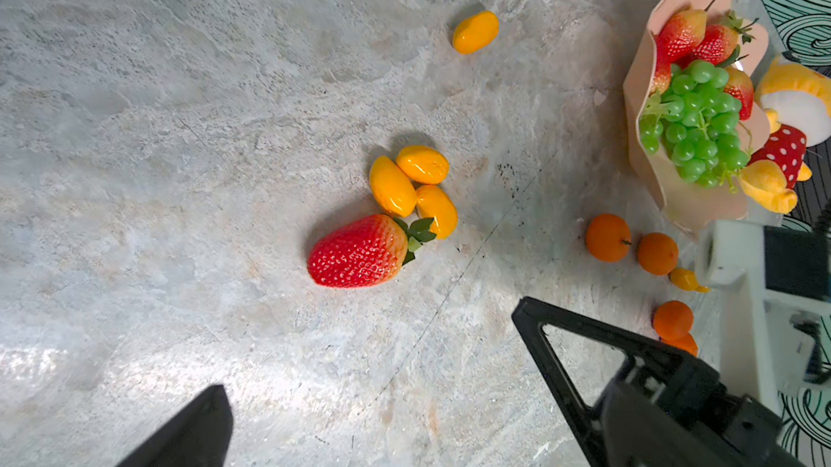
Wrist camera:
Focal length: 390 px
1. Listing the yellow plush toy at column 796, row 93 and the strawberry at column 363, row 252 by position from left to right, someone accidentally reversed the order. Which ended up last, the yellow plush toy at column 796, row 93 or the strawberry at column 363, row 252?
the strawberry
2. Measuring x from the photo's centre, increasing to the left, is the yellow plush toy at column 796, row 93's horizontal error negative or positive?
negative
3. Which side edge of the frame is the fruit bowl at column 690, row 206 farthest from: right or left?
left
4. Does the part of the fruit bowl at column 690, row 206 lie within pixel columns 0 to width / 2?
no
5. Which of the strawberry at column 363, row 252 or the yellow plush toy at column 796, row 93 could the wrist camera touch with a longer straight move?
the yellow plush toy
